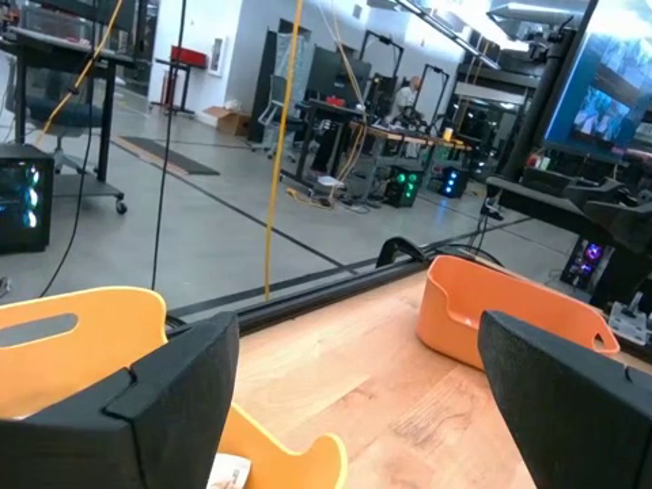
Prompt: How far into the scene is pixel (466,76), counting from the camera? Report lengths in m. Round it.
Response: The distance from the camera to pixel (466,76) is 4.0 metres.

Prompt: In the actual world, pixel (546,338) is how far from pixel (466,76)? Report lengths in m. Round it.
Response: The estimated distance from pixel (466,76) to pixel (546,338) is 4.4 metres.

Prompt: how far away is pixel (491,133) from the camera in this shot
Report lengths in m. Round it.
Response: The distance from the camera to pixel (491,133) is 4.0 metres.

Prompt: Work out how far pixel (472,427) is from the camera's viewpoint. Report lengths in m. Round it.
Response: Measured from the camera, pixel (472,427) is 0.4 metres away.

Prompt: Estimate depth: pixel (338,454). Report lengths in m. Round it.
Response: Measured from the camera, pixel (338,454) is 0.2 metres away.

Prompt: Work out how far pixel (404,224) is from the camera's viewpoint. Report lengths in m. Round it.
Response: The distance from the camera to pixel (404,224) is 3.7 metres.

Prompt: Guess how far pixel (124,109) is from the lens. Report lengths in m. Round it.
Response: The range from the camera to pixel (124,109) is 4.6 metres.

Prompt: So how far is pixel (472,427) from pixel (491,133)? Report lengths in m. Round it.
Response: The straight-line distance between pixel (472,427) and pixel (491,133) is 4.0 metres.

